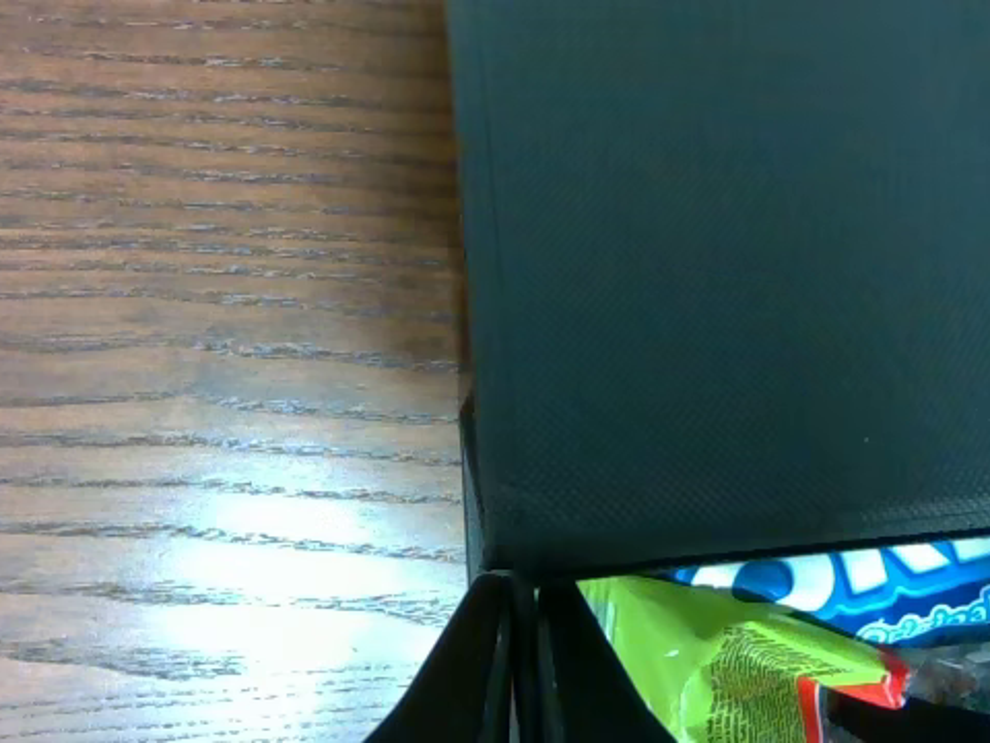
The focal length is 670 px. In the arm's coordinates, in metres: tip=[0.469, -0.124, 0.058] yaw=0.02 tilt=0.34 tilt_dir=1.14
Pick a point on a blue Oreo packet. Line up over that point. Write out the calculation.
Blue Oreo packet: at (929, 595)
Going straight down, the gripper lands at: (471, 471)
Error right in the picture ≈ 0.086 m
Error up in the picture ≈ -0.014 m
Picture right, in the arm's axes = (cos(yaw), sin(yaw)) = (cos(0.02), sin(0.02)) = (1.000, 0.020)
Picture up, in the arm's axes = (-sin(yaw), cos(yaw)) = (-0.020, 1.000)
Move = error right · picture right + error up · picture up = 0.086 · (1.000, 0.020) + (-0.014) · (-0.020, 1.000) = (0.086, -0.012) m
Target = tip + move = (0.469, -0.124) + (0.086, -0.012) = (0.555, -0.136) m
Length of the move = √(0.086² + (-0.012)²) = 0.087 m
Lined up already (within 0.02 m)? 0.087 ≥ 0.02, so no
